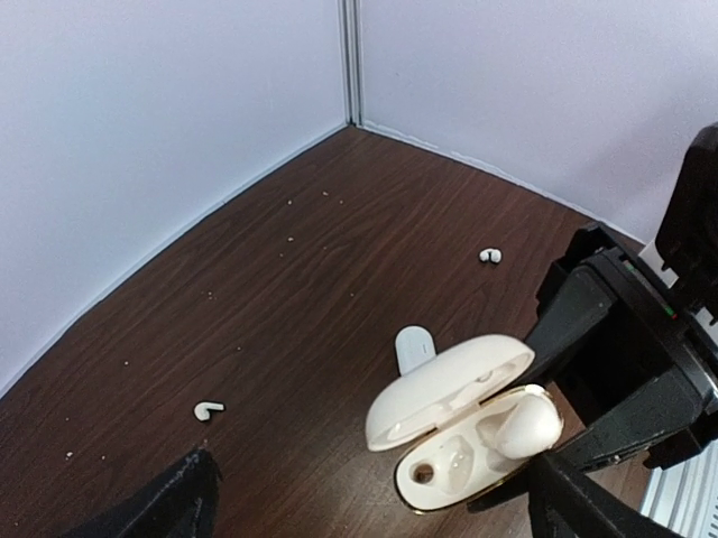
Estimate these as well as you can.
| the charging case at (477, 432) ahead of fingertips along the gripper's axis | 0.008 m. |
